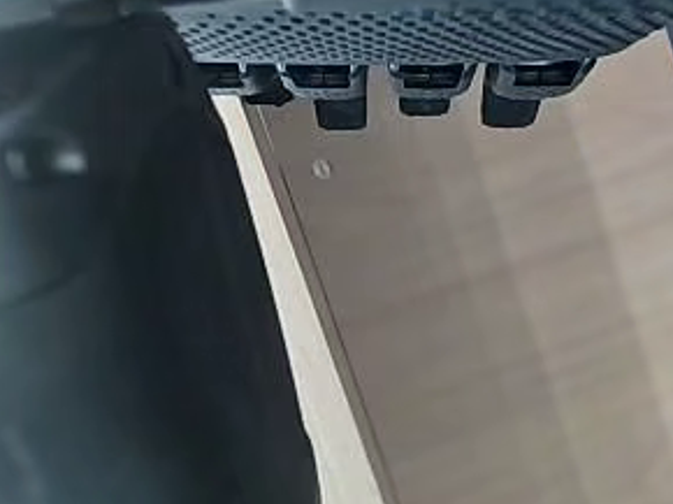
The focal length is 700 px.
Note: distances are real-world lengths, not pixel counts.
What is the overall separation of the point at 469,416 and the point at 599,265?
160 millimetres

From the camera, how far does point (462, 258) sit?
54.4 cm

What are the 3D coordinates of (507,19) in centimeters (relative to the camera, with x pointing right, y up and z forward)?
(1.8, 2.4, 7.2)

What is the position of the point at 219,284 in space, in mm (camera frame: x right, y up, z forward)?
(-10, -3, 64)

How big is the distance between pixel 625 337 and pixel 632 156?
145 millimetres

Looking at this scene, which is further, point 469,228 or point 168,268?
point 469,228

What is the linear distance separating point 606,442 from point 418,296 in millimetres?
196

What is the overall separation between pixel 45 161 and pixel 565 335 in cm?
53.8

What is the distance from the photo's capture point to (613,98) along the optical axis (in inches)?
21.19

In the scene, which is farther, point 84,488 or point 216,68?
point 216,68

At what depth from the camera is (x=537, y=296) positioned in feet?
1.779

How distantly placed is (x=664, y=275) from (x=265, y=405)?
1.774 ft

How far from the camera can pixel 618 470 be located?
547 millimetres

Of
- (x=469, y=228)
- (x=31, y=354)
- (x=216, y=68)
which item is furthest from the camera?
(x=469, y=228)

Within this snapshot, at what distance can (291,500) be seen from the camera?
7.5 cm

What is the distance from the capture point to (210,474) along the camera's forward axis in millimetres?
64

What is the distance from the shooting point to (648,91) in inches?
21.15

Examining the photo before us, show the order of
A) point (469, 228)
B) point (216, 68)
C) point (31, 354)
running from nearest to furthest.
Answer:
1. point (31, 354)
2. point (216, 68)
3. point (469, 228)

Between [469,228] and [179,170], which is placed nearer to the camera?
[179,170]

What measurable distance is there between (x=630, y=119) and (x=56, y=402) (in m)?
0.558

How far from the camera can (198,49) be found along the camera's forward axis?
82 mm

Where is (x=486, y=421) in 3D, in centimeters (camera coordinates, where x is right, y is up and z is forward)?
(12.1, -13.7, 54.8)

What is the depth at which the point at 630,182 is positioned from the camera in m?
0.538
